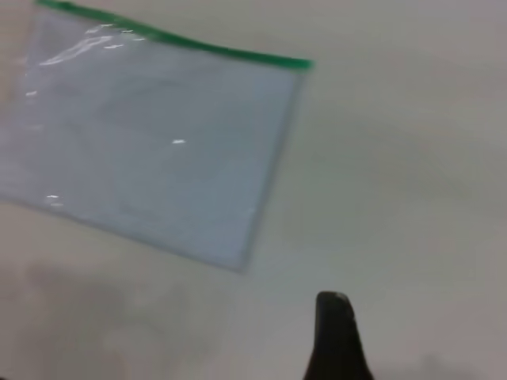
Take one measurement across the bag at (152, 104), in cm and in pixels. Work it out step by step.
Actual span ≈ 23.0 cm
Edge pixels: (116, 233), (173, 34)
Span in the image = √((173 - 116)² + (233 - 34)²) = 207 px
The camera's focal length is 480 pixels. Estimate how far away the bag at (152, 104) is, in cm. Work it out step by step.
Distance from the camera = focal length · actual span / span in the image = 480 · 23.0 / 207 = 53.3 cm
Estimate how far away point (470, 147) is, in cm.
45.7
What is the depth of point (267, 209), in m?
0.47
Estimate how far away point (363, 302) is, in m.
0.42
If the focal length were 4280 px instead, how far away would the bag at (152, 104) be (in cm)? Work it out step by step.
Distance from the camera = focal length · actual span / span in the image = 4280 · 23.0 / 207 = 475.6 cm
